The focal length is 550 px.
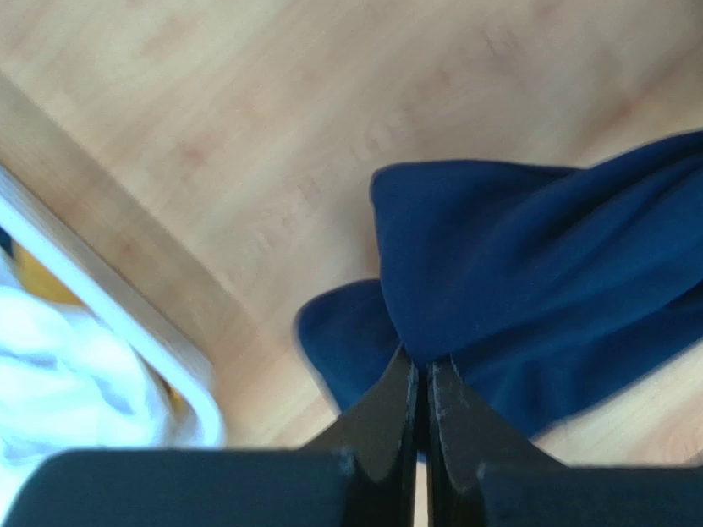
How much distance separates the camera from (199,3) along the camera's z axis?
427mm

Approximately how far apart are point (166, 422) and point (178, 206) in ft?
0.539

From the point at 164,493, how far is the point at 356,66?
41.6cm

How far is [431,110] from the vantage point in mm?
413

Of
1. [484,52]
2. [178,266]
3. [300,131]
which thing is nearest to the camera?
[484,52]

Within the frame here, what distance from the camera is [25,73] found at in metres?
0.455

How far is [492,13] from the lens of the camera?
1.296 feet

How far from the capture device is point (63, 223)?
470mm

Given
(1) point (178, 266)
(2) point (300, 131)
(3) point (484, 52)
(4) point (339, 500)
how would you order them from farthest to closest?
(1) point (178, 266), (2) point (300, 131), (3) point (484, 52), (4) point (339, 500)

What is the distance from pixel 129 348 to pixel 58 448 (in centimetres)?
8.4

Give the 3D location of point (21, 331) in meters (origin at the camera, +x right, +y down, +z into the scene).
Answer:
(-0.213, 0.045, 0.387)

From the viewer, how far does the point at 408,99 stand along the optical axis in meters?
0.414

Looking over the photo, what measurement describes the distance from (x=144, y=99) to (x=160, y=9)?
0.218 ft

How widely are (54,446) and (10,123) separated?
0.818 feet

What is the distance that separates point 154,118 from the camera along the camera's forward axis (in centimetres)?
44.6

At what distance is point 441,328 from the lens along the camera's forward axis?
13.3 cm

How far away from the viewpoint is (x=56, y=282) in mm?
379

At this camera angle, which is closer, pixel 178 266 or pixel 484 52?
pixel 484 52

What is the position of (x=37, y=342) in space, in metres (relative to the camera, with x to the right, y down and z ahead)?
(-0.206, 0.053, 0.392)

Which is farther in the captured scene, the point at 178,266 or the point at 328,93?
the point at 178,266

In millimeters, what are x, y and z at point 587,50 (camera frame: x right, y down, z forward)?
(174, -158, 388)

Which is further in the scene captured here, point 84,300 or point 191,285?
point 191,285
